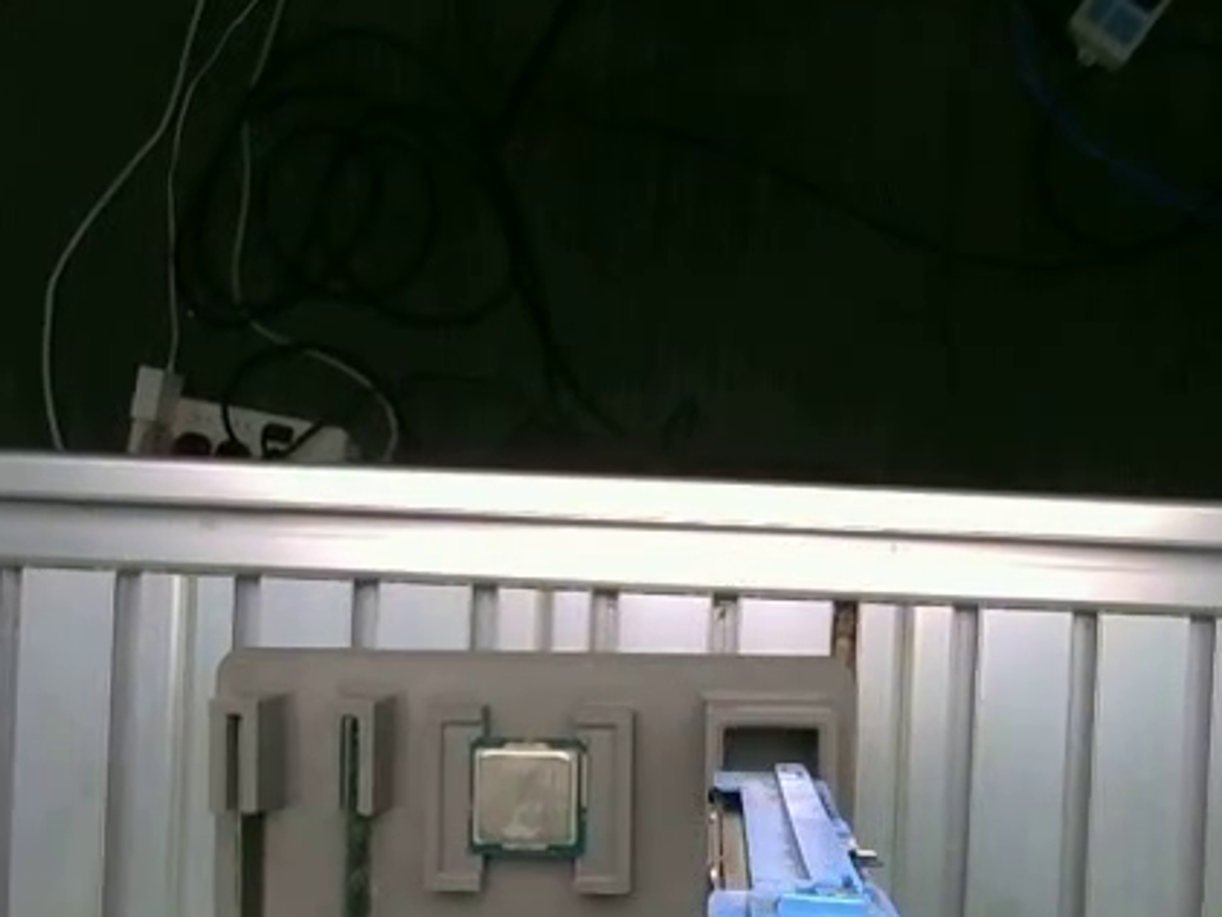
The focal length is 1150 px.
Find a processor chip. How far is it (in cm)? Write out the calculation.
Position in the image: (526, 782)
Endpoints: (526, 741), (526, 851)
Size in pixels = 851 - 741 = 110 px
Actual size: about 3.5 cm
Depth = focal length * actual size / size in pixels = 1150 * 3.5 / 110 = 36.6 cm
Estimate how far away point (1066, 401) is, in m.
1.23
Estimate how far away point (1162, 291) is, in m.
1.22
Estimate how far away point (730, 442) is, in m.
1.22
